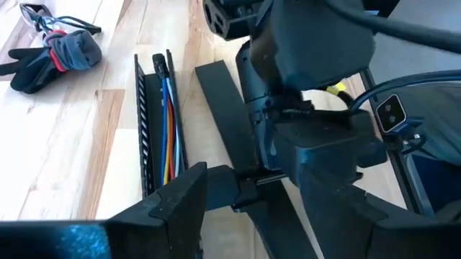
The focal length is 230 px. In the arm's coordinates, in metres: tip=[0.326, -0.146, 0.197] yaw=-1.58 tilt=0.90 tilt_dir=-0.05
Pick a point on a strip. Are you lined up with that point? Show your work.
Strip: at (225, 106)
Where the gripper would land if it went straight down: (232, 232)
Offset right in the image: about -0.012 m
Offset up in the image: about 0.172 m
Image right, in the arm's axes = (cos(yaw), sin(yaw)) = (cos(-1.58), sin(-1.58)) = (-0.009, -1.000)
Image up, in the arm's axes = (-sin(yaw), cos(yaw)) = (1.000, -0.009)
Move = offset right * image right + offset up * image up = -0.012 * (-0.009, -1.000) + 0.172 * (1.000, -0.009) = (0.172, 0.010) m
Goal = tip + move = (0.326, -0.146) + (0.172, 0.010) = (0.498, -0.136) m
Length of the move = sqrt(0.172^2 + 0.010^2) = 0.172 m
Lined up (within 0.02 m)? 0.172 >= 0.02, so no
